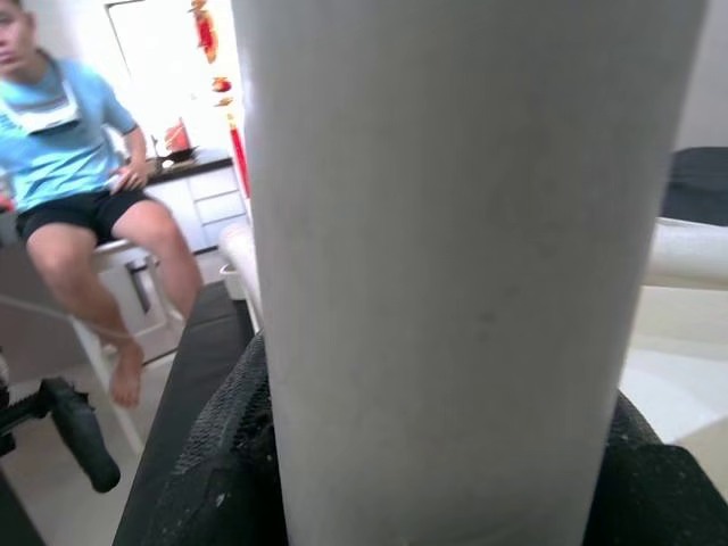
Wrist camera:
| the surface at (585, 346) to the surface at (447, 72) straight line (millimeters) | 37 |
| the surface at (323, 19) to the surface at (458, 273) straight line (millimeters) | 31 |
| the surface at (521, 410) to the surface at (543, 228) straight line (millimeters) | 23 |
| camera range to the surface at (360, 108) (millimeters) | 50 |
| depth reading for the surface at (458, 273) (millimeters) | 52 |
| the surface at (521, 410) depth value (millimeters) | 57 |
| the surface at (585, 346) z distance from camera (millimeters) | 57 |
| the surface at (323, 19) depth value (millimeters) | 49 |
